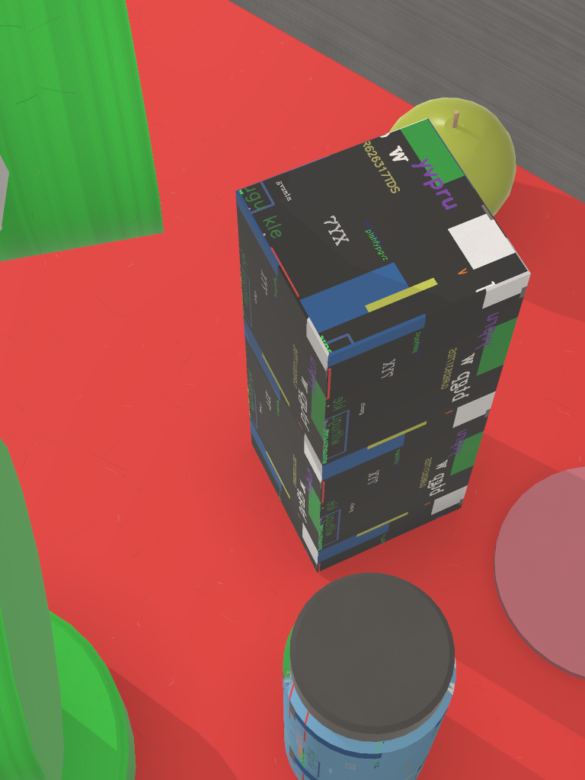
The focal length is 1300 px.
(1) Estimate the distance from the camera to the point at (324, 84). (in meters) Round it. Format: JSON
Solution: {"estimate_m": 0.72}
(2) Give an estimate of the distance between the point at (20, 205) and the jar @ (366, 680). (in meters) Round it. Format: JSON
Solution: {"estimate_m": 0.20}
(3) Is the point at (298, 529) located more distant from the camera compared to the jar @ (366, 680)? Format: JSON
Solution: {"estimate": true}
(4) Next: the point at (263, 274) or the point at (531, 463), which is closer to the camera? Format: JSON
Solution: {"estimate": "point at (263, 274)"}
(5) is the point at (304, 707) further away than 0.6 m from cam
Format: JSON
Solution: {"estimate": false}
(6) What depth does the camera see the box @ (372, 336) at? (in meters) Round it. Format: JSON
Solution: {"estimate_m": 0.41}
(7) Please identify which of the point at (20, 205) and the point at (147, 567) is nearest the camera. Format: JSON
Solution: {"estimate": "point at (20, 205)"}
(8) Please determine how far apart the point at (304, 707) and the box @ (372, 336) are. (in meters) Round it. Format: JSON
Solution: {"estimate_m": 0.13}
